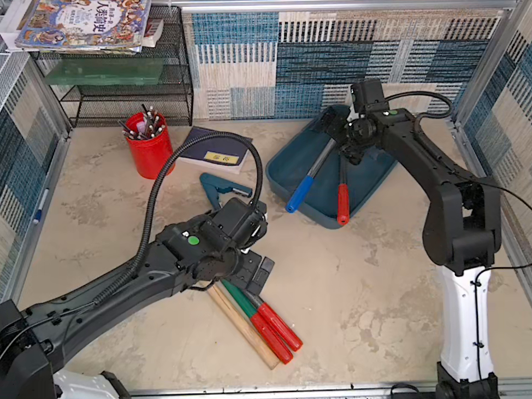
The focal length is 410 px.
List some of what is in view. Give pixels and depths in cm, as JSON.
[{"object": "black wire mesh shelf", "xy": [173, 93], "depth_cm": 118.2}]
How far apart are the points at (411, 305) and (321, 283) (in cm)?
19.4
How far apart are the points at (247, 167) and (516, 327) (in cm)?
70.5
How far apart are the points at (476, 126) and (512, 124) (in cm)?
16.2
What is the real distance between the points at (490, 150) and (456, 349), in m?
0.68
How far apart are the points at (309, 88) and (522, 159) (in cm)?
56.4
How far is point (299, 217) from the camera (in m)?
1.03
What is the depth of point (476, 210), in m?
0.64
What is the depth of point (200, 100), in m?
1.22
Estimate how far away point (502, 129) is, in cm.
108.3
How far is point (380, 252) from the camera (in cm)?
96.9
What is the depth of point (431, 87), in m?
1.19
